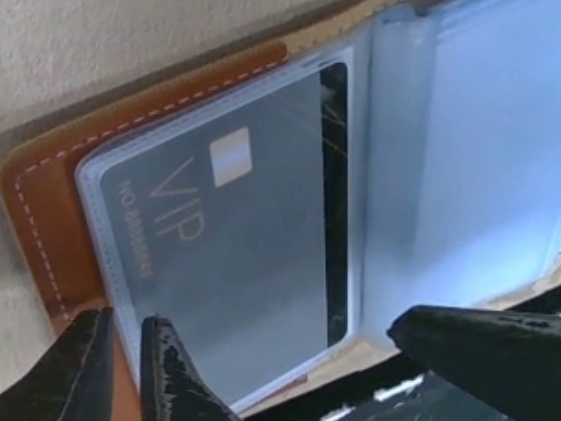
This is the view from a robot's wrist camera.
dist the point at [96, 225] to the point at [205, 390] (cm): 4.8
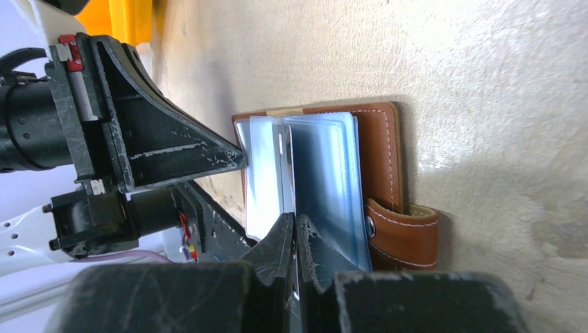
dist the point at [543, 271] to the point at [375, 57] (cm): 9.2
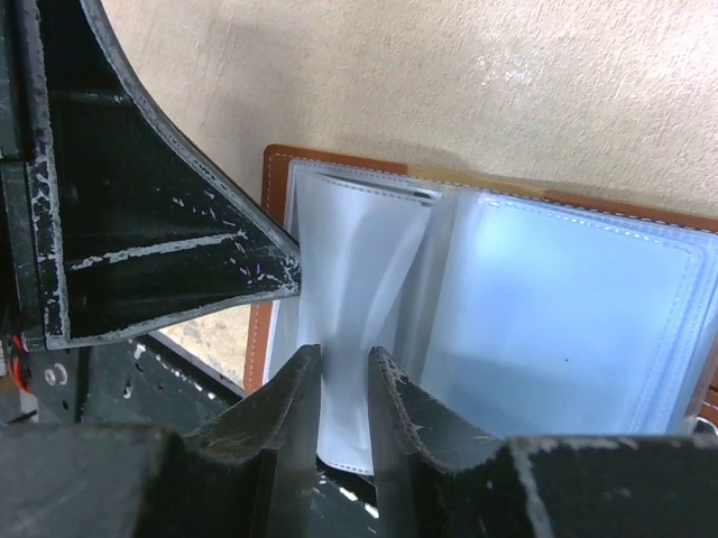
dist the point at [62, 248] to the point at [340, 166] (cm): 8.7
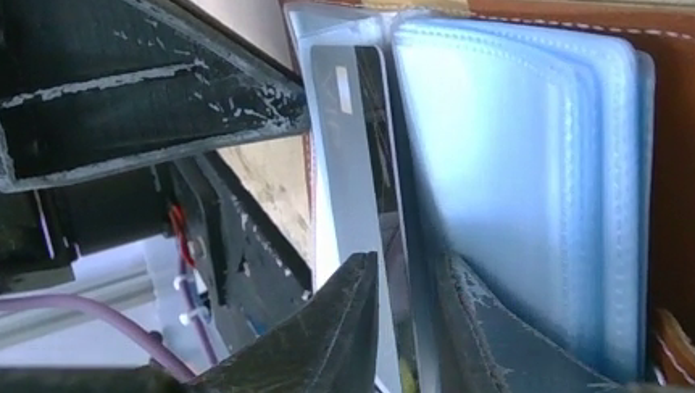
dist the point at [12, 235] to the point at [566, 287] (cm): 34.8
